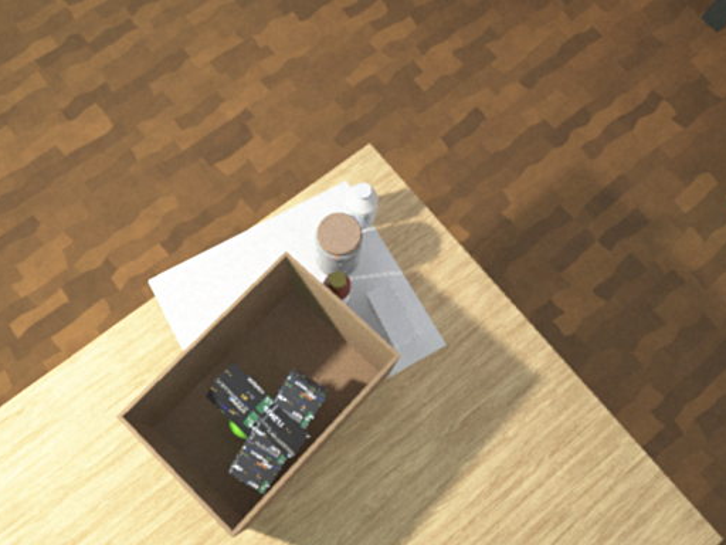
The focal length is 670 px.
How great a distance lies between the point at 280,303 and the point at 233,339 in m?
0.131

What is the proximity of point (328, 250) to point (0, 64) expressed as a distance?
1741 millimetres

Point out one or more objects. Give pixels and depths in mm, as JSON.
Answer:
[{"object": "box", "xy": [255, 410], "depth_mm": 1090}, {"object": "bottle", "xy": [362, 203], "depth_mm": 1288}, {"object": "jar", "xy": [338, 243], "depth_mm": 1219}]

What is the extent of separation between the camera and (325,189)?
1.409 m

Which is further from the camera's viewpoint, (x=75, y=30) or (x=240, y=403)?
(x=75, y=30)

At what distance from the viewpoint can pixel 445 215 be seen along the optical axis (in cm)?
221.7

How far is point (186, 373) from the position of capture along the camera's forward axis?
1.154 m

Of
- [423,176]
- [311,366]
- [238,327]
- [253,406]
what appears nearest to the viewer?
[253,406]

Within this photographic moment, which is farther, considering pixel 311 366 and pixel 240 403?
pixel 311 366

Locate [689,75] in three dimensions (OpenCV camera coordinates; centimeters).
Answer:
(114.8, -69.0, 243.2)

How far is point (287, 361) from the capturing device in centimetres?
129.2

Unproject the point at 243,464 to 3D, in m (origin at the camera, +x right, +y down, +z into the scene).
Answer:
(-0.199, 0.320, 1.108)

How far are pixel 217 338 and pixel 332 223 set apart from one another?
11.51 inches

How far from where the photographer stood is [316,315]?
52.09 inches

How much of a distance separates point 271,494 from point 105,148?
1592 mm

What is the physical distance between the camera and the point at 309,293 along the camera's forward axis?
1.217m

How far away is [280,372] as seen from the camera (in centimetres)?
128.5

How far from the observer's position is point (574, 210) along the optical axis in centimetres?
224.9
